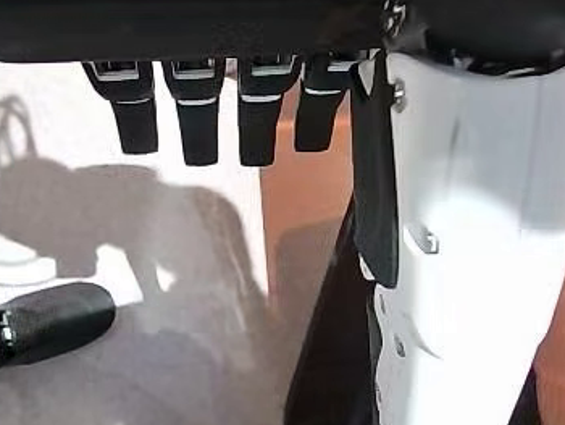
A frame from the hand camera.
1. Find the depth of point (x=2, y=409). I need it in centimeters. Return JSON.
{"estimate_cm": 44.6}
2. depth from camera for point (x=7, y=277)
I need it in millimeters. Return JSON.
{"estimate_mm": 462}
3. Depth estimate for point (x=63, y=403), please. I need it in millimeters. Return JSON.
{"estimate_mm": 465}
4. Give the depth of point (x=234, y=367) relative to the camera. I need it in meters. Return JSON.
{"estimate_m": 0.528}
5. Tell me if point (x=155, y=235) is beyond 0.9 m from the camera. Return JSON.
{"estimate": false}
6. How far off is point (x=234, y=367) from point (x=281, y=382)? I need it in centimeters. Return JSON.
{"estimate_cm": 5.2}
